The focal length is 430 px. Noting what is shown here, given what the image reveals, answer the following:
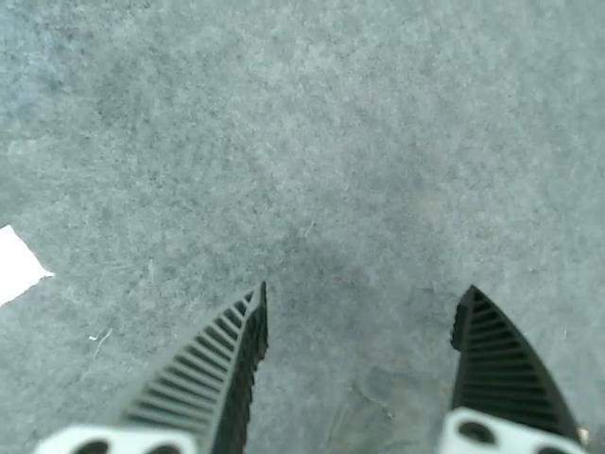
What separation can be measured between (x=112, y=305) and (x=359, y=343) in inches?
4.18

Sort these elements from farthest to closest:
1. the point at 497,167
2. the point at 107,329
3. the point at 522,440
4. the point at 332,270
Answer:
the point at 497,167, the point at 332,270, the point at 107,329, the point at 522,440

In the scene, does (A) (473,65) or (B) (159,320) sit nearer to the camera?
(B) (159,320)

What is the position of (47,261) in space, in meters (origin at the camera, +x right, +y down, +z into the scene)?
(-0.092, 0.012, 0.156)

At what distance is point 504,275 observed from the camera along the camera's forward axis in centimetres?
21.5

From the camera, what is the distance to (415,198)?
198 mm

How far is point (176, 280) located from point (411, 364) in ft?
0.381

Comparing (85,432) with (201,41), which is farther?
(201,41)

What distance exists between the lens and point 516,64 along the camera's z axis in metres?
0.210

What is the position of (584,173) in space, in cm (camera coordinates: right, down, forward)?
(15.0, -2.9, 22.6)

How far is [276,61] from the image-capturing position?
6.91 inches

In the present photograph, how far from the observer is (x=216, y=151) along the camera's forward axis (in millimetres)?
171

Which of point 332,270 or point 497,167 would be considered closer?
point 332,270

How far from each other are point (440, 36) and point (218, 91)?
105 mm

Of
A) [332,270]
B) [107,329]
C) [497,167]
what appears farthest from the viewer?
[497,167]

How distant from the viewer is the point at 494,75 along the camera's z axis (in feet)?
0.676

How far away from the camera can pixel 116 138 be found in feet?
0.525

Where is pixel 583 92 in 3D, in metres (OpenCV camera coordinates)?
(0.147, -0.071, 0.223)

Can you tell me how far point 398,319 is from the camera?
0.200 meters

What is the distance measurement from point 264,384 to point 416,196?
0.108 meters

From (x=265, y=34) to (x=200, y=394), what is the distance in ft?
0.465

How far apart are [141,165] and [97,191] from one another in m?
0.018

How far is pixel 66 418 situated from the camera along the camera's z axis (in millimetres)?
161
